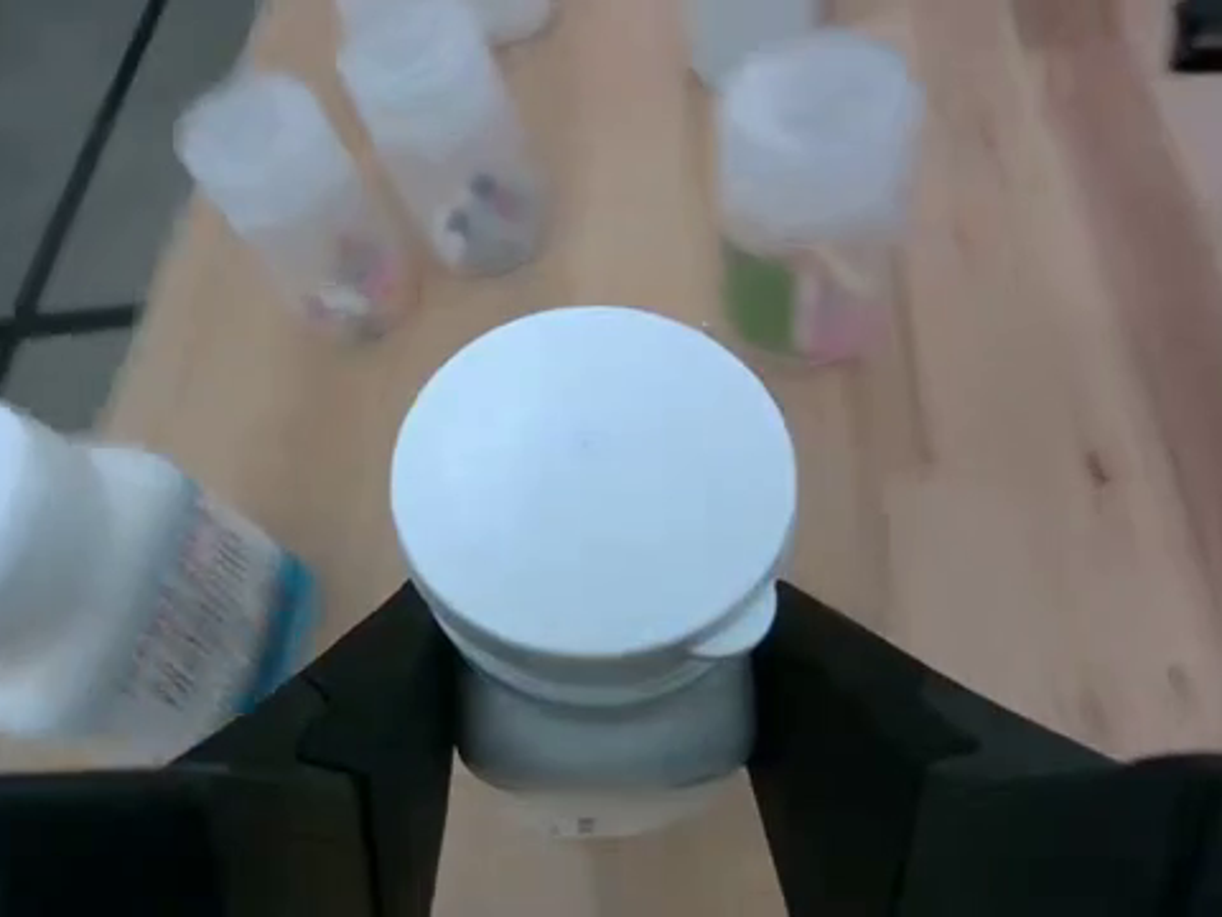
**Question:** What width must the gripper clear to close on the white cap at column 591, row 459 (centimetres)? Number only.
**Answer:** 4

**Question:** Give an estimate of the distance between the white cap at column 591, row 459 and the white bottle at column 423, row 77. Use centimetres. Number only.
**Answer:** 14

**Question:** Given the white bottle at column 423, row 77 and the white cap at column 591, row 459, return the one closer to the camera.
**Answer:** white cap

